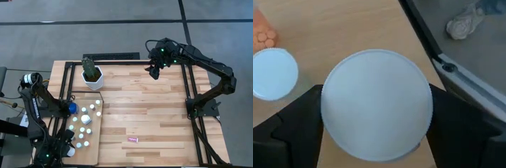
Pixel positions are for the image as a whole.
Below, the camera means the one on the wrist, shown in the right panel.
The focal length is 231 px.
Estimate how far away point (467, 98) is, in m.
0.177
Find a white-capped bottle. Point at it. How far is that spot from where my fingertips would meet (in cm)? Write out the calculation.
Where the fingertips would meet: at (370, 95), depth ≈ 11.0 cm
White-capped bottle: at (376, 104), depth ≈ 8.7 cm
Forward = object depth - fingertip depth = 8.7 - 11.0 = -2.3 cm
Right of the fingertips ≈ 0.0 cm
Down from the fingertips ≈ 0.0 cm
Distance = √(forward² + right² + down²) = √((-2.3)² + 0.0² + 0.0²) = 2.3 cm
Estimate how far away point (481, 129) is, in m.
0.064
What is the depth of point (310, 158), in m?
0.082
